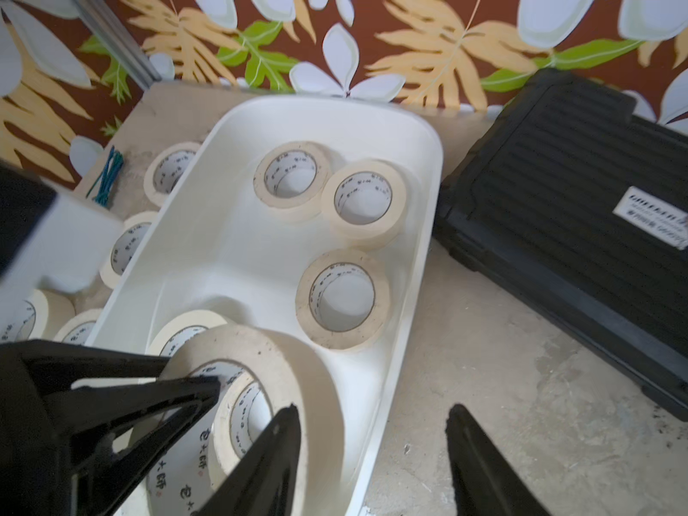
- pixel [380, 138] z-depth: 41.5 centimetres.
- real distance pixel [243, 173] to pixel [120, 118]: 41.3 centimetres.
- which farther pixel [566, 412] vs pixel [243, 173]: Pixel [243, 173].
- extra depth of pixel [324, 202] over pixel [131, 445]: 24.8 centimetres.
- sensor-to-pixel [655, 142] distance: 29.7 centimetres.
